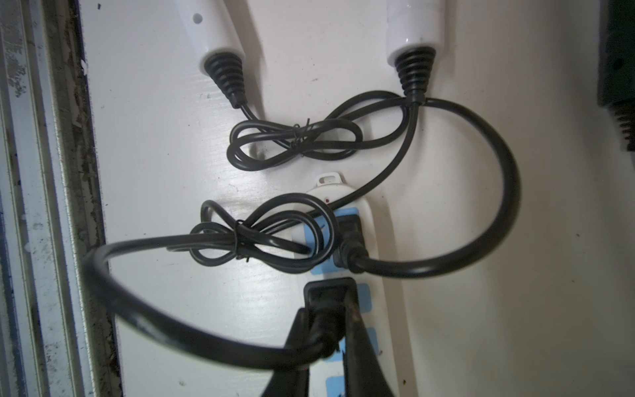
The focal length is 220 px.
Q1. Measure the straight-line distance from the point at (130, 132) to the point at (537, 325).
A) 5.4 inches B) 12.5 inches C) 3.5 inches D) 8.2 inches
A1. B

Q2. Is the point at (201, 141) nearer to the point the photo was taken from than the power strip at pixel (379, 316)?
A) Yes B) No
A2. B

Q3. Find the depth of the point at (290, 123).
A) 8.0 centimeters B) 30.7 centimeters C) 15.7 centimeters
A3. C

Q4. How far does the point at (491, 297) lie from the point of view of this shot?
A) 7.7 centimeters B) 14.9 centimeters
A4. B

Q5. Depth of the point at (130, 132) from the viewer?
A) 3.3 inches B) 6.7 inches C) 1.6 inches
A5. B

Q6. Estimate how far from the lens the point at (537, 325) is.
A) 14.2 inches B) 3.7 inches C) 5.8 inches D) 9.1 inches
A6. C

